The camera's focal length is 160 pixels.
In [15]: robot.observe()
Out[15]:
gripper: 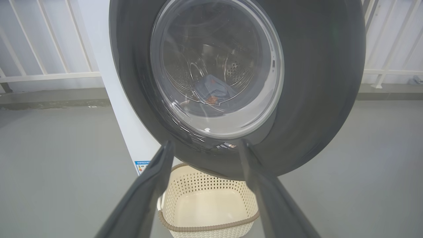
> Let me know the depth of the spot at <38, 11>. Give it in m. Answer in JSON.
{"result_m": 0.888}
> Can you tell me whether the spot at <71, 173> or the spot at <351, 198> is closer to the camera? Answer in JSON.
{"result": "spot at <351, 198>"}
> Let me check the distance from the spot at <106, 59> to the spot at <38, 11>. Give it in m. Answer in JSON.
{"result_m": 1.043}
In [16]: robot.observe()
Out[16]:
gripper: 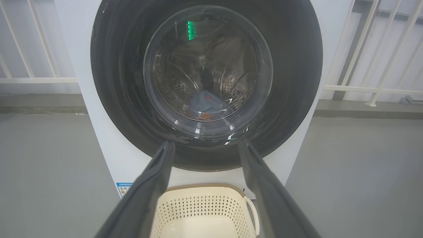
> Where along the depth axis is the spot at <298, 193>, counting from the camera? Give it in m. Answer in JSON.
{"result_m": 0.628}
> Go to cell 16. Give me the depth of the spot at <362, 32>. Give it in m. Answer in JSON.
{"result_m": 1.100}
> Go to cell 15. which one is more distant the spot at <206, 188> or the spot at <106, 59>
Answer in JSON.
{"result": "spot at <206, 188>"}
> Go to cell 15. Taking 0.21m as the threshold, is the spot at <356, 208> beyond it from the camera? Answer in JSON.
{"result": true}
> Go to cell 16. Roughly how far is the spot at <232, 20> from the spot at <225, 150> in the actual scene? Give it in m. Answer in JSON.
{"result_m": 0.300}
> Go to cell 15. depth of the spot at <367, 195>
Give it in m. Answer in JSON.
{"result_m": 0.554}
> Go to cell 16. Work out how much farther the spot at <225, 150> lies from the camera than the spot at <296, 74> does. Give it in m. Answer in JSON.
{"result_m": 0.077}
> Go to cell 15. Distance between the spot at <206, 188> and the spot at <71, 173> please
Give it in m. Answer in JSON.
{"result_m": 0.579}
